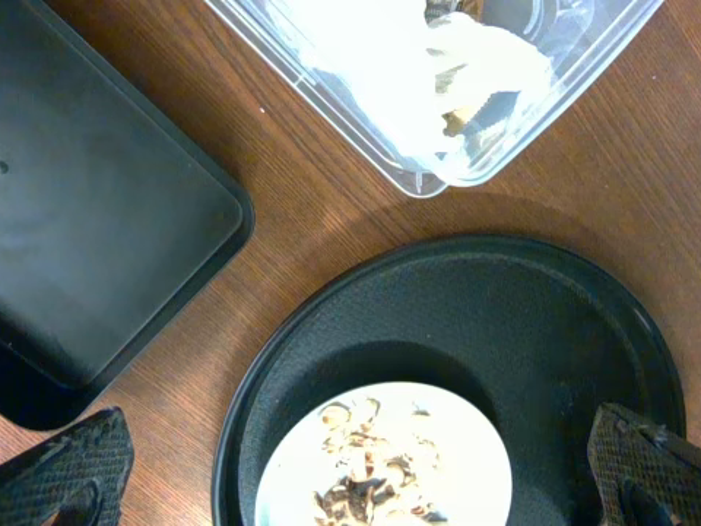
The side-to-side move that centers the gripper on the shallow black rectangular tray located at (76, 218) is 7.0 inches left.
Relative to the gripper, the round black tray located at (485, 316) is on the right.
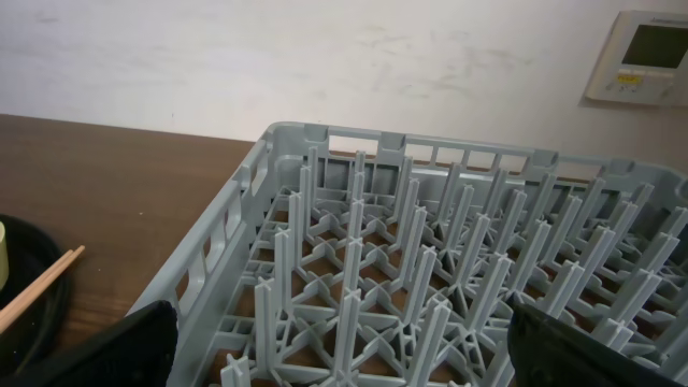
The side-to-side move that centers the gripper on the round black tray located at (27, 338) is 9.1 inches left.
